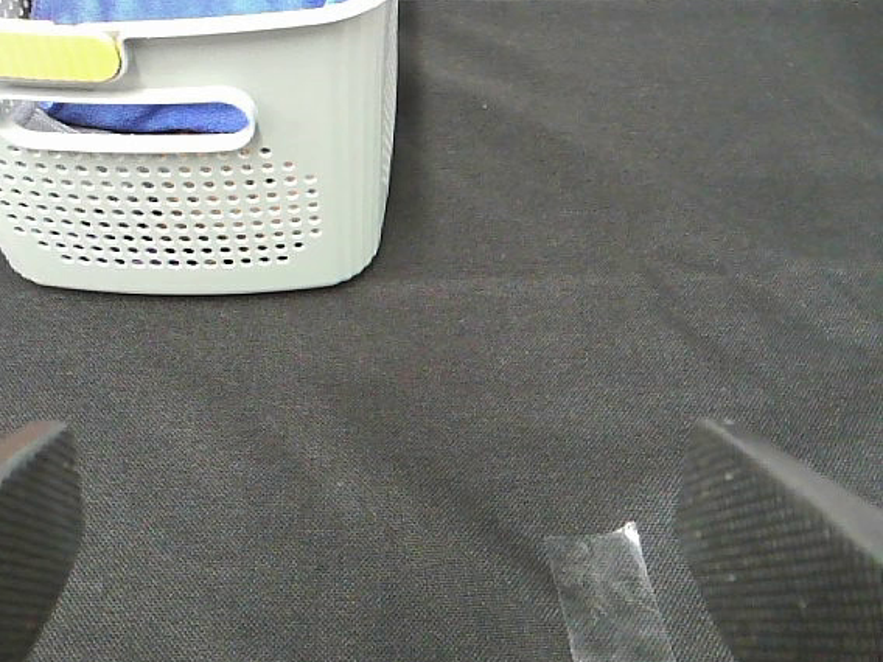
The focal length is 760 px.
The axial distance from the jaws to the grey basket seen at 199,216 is 31 cm.
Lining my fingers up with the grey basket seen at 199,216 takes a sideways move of 10 cm left.
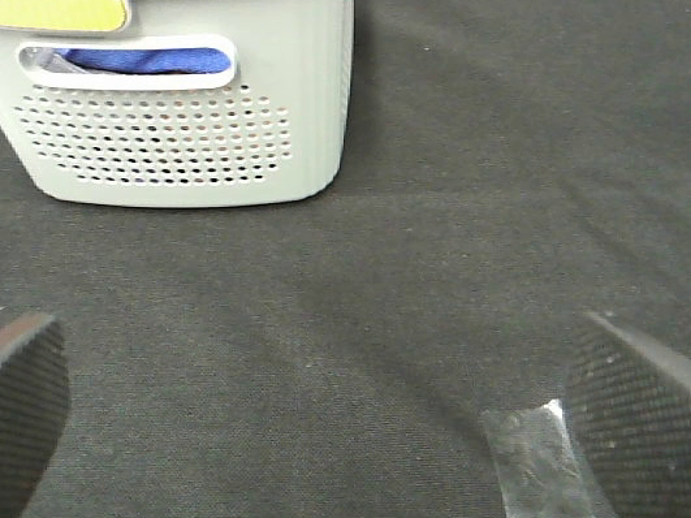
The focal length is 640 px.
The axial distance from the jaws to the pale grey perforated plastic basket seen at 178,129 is 30 cm.
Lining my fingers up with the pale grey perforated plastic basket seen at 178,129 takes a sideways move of 9 cm left.
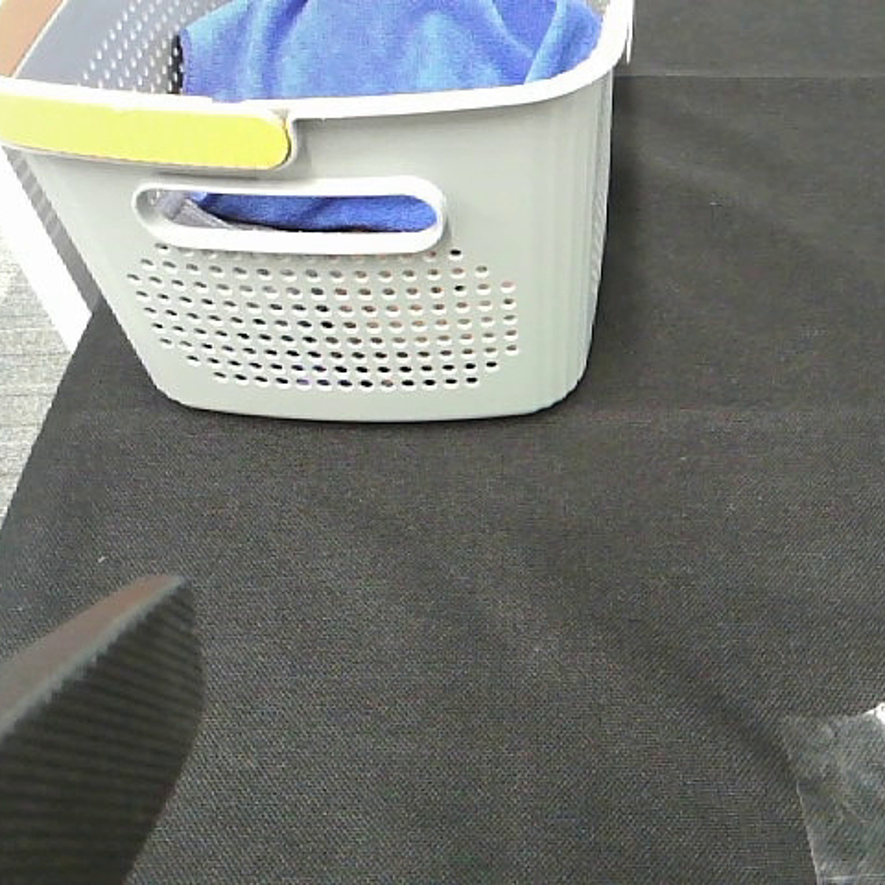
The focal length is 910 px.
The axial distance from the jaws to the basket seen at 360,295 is 30 cm.
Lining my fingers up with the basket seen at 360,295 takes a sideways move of 8 cm left.
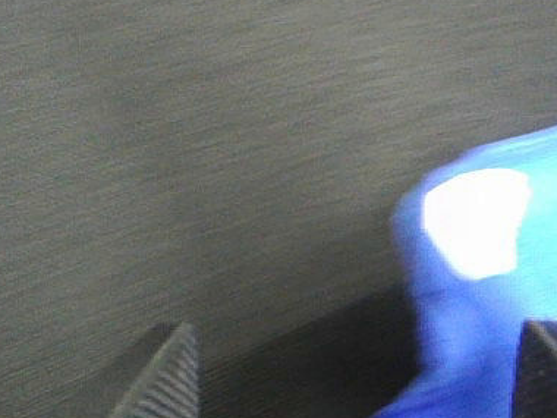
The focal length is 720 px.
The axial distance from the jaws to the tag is 9 cm.
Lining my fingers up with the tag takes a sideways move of 4 cm right.
